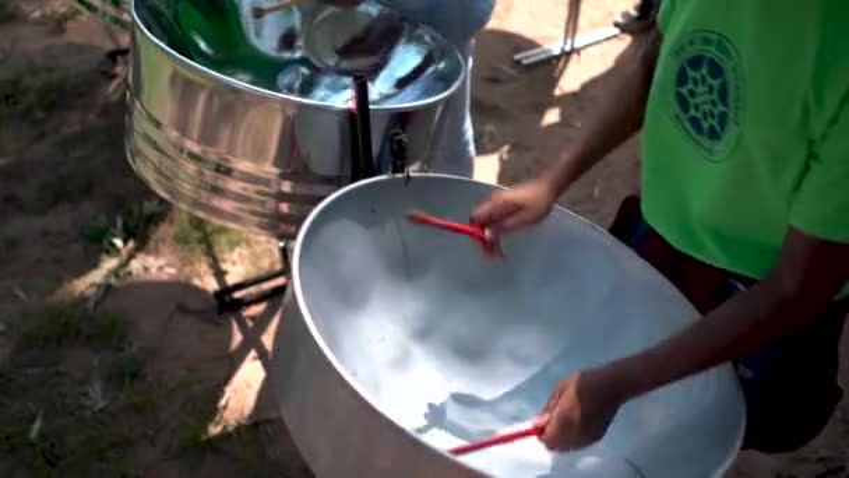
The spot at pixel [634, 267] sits 1.97 metres from the camera.
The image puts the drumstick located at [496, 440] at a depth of 1.80 metres.
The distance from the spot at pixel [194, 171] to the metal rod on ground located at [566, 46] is 1.93 metres.
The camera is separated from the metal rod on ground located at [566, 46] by 4.04 metres.
